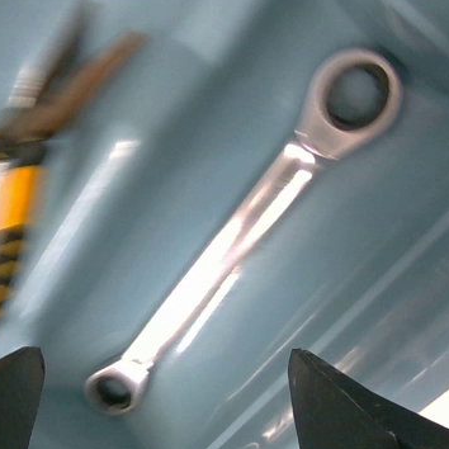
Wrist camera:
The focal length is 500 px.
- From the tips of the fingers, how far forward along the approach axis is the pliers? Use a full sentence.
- The fingertips would come level with the pliers after a forward move of 11.1 centimetres.
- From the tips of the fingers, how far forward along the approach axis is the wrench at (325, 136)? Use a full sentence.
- The fingertips would come level with the wrench after a forward move of 11.4 centimetres.
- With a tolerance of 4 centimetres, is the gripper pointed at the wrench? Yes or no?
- no
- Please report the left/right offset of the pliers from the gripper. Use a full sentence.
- The lateral shift required before the jaws line up with the pliers is 6.8 centimetres left.
